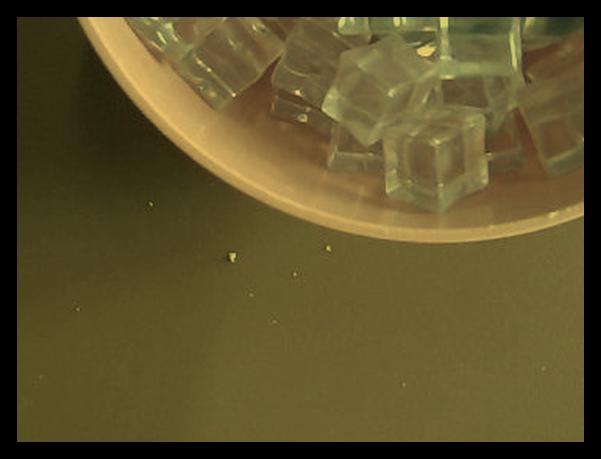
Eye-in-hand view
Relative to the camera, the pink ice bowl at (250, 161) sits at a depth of 0.201 m.
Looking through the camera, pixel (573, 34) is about 0.213 m away.
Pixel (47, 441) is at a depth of 0.295 m.
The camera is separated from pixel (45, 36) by 0.274 m.
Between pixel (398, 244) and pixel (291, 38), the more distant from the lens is pixel (398, 244).
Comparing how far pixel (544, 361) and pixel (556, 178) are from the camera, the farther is pixel (544, 361).
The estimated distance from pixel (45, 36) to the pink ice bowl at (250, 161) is 0.124 m.
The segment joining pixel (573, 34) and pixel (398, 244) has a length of 0.105 m.
